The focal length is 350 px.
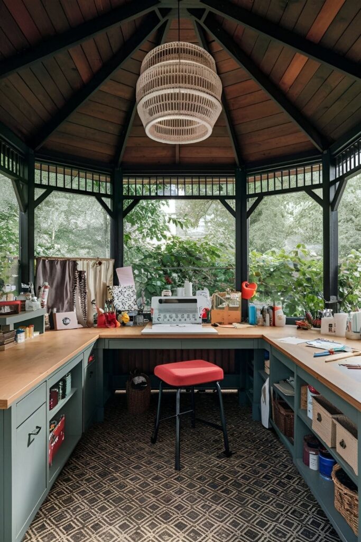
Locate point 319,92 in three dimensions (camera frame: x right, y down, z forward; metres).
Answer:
(1.24, -1.59, 3.12)

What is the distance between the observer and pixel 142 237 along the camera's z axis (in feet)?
16.4

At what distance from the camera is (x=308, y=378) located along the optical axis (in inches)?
89.5

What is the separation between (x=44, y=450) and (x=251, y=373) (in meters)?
2.48

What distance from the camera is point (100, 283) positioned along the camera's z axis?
415 centimetres

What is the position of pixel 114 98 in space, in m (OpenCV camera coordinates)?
(-0.68, -1.78, 3.62)

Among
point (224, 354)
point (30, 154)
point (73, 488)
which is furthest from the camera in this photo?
point (224, 354)

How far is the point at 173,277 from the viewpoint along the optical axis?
4672 millimetres

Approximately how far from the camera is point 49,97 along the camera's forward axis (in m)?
3.24

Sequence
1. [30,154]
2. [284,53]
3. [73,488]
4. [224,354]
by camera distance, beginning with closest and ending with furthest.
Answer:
1. [73,488]
2. [284,53]
3. [30,154]
4. [224,354]

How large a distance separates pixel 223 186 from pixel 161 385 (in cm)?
255

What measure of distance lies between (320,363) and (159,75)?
6.76ft

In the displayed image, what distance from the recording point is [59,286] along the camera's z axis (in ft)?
12.8

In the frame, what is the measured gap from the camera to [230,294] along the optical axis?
406 centimetres

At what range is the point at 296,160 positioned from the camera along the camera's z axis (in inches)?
154

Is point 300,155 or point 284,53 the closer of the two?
point 284,53

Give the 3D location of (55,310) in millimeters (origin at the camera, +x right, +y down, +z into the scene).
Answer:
(-1357, 427, 3781)

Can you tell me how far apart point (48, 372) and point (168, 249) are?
3.01m

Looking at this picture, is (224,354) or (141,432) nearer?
(141,432)

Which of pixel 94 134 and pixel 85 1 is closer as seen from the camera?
pixel 85 1

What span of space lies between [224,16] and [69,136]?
2.03 m

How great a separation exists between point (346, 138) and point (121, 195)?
8.27ft

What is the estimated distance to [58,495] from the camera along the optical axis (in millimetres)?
2309
